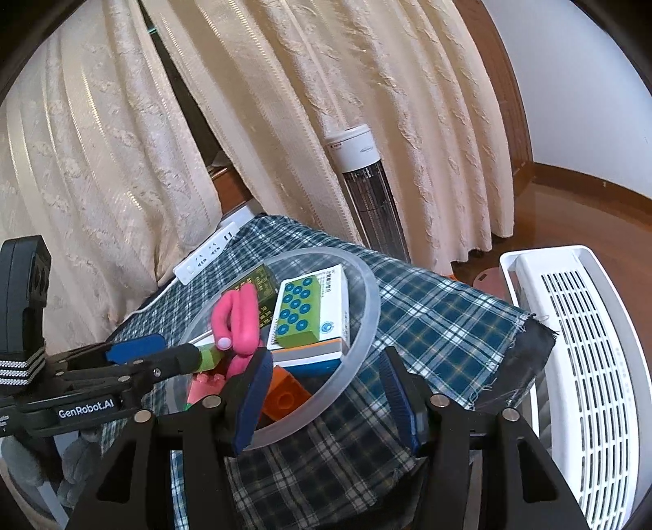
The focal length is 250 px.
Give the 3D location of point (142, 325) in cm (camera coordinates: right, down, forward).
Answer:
(-42.3, 8.7, 45.6)

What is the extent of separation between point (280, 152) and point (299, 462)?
0.58m

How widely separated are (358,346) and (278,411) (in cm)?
7.0

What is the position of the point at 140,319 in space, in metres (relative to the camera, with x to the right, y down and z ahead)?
(-0.464, 0.079, 0.494)

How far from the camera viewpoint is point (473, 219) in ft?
3.38

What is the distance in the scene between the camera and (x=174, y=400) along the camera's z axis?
17.9 cm

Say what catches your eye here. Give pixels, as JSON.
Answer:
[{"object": "white slatted basket", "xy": [587, 367]}]

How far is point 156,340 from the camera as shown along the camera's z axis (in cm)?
18.7

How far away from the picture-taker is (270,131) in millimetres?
481

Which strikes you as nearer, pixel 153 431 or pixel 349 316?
pixel 153 431

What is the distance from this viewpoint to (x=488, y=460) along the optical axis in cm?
5.3

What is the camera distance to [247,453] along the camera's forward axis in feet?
0.49

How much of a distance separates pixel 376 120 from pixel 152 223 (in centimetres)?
71.0

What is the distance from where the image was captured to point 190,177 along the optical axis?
43.2 centimetres

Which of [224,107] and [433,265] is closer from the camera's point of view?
[224,107]

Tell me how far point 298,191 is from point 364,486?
0.60m

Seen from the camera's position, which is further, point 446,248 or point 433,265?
point 446,248

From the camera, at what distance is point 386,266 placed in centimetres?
24.7
